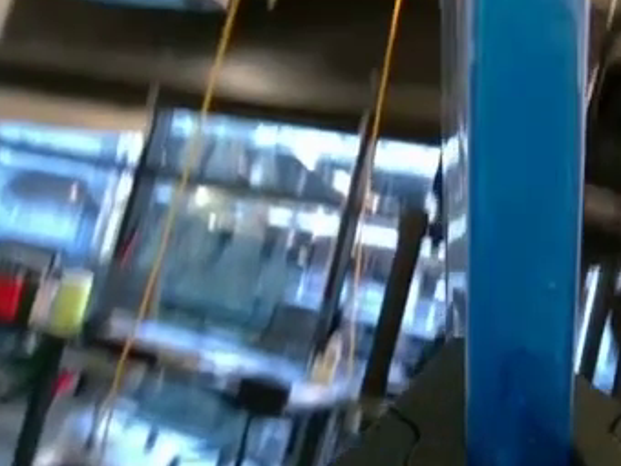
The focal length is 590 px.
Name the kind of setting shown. An indoor space with large windows
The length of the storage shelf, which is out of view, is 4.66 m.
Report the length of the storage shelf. The storage shelf is 4.66 m long.
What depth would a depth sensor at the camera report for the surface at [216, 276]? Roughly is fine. 3.7 meters.
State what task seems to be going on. No clear task can be made out, as the view is tilted and blurry and nothing is plainly being handled.
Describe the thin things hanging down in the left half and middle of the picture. They are two yellow-orange cords or cables.
